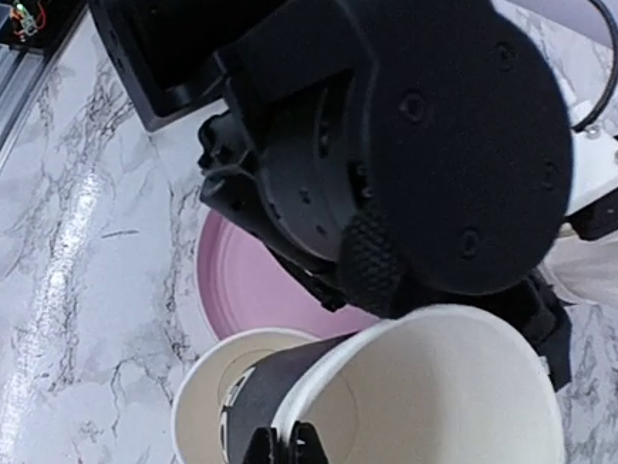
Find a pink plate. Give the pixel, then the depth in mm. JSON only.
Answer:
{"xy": [262, 291], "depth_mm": 357}

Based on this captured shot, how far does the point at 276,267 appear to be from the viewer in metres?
0.364

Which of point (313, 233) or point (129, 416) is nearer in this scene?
point (313, 233)

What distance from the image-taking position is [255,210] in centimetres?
15.6

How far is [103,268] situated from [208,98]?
0.815 ft

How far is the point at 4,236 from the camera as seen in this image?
33.4 centimetres

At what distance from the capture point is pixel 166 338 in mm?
337

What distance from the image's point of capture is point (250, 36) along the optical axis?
109mm

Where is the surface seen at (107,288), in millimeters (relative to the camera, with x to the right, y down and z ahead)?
(-148, 43, 339)

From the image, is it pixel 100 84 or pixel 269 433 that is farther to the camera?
pixel 100 84

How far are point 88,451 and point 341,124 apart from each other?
1.041ft

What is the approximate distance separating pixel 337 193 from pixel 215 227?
0.897 feet

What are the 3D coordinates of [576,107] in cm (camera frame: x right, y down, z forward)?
(30.8, -13.7, 49.3)

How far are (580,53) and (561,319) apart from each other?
19.99 inches

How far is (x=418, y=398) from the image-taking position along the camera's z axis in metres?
0.157

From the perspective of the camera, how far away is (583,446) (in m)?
0.367

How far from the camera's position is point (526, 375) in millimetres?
124

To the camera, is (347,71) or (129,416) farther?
(129,416)
